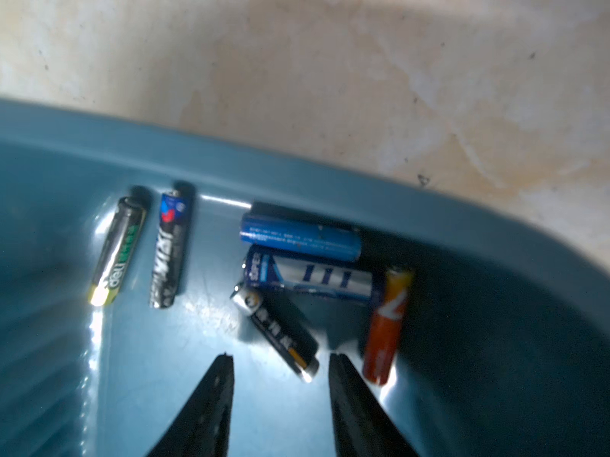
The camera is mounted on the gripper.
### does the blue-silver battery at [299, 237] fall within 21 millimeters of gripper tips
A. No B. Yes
A

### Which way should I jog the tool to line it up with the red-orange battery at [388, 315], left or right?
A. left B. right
B

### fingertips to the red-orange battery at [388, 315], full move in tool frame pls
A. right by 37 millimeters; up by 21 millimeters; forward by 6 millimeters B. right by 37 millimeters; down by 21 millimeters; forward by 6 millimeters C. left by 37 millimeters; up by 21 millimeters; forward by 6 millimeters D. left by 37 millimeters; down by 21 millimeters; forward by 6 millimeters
A

